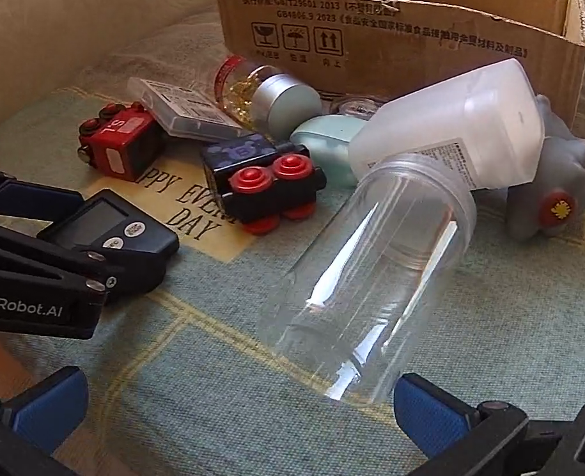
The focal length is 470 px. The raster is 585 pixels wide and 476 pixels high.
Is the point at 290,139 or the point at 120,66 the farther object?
the point at 120,66

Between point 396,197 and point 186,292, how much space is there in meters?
0.101

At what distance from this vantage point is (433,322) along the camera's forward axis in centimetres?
19.1

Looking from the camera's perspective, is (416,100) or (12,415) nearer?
(12,415)

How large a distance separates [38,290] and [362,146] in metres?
0.158

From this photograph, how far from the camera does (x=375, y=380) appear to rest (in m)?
0.173

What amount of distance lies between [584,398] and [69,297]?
194mm

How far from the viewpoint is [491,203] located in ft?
0.793

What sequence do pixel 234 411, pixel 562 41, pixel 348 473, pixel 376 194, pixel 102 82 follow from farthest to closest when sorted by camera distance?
1. pixel 102 82
2. pixel 562 41
3. pixel 376 194
4. pixel 234 411
5. pixel 348 473

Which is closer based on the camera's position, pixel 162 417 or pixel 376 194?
pixel 162 417

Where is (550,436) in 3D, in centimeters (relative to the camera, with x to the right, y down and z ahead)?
(5.2, 3.8, 7.9)

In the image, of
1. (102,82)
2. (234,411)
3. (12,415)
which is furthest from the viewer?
(102,82)

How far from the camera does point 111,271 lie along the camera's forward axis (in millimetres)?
180

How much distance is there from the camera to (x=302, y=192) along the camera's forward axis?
236 millimetres

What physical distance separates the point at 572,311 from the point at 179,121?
0.741ft

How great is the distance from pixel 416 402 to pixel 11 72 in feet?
1.373

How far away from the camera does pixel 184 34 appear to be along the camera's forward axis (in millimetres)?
427

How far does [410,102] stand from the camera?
0.226 meters

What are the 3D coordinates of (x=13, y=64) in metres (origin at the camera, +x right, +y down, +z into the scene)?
(-0.246, -0.161, 0.357)

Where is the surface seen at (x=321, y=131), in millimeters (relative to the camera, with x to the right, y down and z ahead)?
(16, -59, 260)

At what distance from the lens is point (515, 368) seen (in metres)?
0.171

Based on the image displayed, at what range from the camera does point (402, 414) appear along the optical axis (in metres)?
0.128

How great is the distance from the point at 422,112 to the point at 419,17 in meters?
0.093
